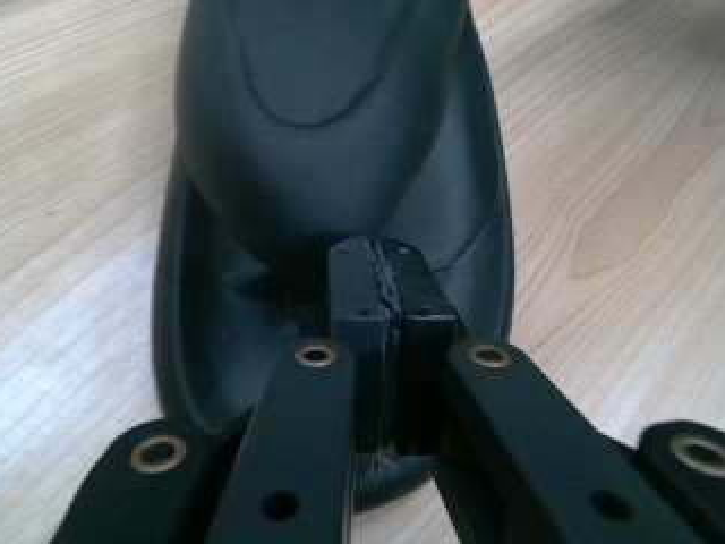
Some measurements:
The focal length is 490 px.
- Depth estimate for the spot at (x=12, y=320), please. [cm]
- Around 13 centimeters.
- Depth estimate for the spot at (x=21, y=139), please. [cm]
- Around 15 centimeters.
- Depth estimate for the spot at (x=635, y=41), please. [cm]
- Around 26 centimeters.
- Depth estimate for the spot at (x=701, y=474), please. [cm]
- Around 6 centimeters.
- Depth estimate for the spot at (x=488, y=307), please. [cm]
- Around 15 centimeters.
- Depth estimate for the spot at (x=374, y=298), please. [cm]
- Around 8 centimeters.
